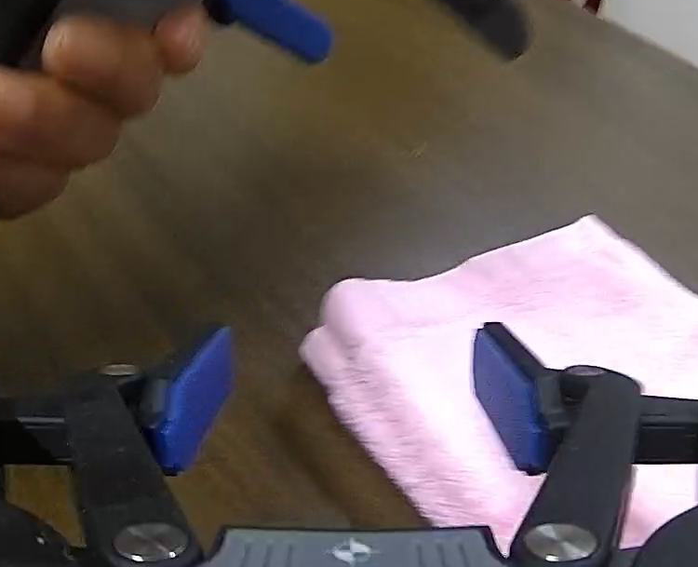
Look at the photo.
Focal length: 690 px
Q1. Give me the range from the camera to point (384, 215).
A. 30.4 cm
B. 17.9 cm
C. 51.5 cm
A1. A. 30.4 cm

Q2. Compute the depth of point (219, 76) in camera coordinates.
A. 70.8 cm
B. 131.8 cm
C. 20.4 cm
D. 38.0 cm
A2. D. 38.0 cm

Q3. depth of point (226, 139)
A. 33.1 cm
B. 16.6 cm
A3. A. 33.1 cm

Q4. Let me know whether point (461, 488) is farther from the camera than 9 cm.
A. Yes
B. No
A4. A. Yes

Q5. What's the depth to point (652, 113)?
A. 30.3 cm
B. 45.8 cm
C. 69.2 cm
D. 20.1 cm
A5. B. 45.8 cm

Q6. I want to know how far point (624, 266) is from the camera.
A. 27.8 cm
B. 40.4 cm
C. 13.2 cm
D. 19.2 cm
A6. A. 27.8 cm

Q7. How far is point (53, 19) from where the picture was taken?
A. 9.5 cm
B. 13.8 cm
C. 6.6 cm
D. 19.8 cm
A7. B. 13.8 cm

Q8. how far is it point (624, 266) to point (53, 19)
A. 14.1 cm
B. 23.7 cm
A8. B. 23.7 cm

